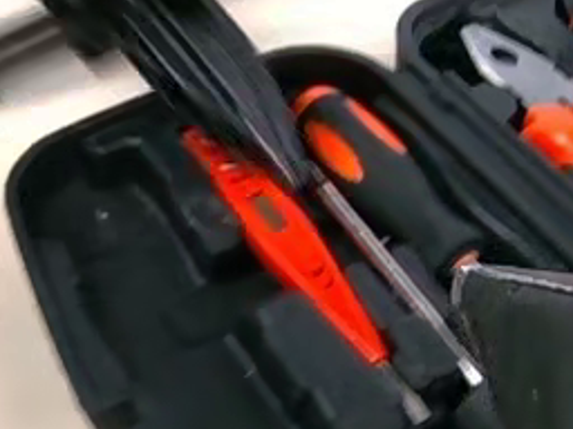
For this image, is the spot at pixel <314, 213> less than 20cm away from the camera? No.
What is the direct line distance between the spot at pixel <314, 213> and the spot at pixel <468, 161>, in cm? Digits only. 5.0
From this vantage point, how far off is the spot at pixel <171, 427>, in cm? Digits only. 21.9
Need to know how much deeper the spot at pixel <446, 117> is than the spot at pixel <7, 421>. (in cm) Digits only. 5.9
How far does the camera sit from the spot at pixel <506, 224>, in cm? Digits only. 27.8
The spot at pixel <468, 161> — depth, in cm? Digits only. 29.2
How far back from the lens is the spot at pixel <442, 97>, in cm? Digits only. 31.2
